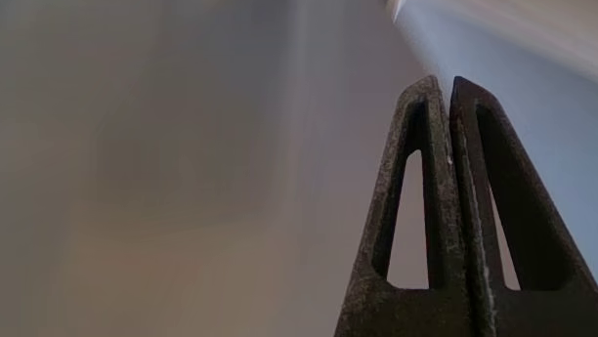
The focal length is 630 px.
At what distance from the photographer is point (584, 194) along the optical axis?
716 millimetres

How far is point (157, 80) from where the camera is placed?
44.8 cm

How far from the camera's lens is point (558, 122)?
0.661 m

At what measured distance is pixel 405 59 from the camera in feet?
1.777

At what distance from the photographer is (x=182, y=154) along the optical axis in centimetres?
47.2

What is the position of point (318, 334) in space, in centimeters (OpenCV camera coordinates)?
(1.9, 14.6, 57.5)

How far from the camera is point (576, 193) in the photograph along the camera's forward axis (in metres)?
0.706

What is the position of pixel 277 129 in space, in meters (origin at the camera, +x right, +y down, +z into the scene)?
(-0.015, -0.032, 0.504)

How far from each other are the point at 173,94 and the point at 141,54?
36 millimetres

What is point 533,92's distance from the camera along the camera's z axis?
630 mm

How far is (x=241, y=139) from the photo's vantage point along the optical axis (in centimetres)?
49.1

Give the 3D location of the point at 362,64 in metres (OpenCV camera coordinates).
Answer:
(0.054, -0.088, 0.527)

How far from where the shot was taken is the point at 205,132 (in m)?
0.475
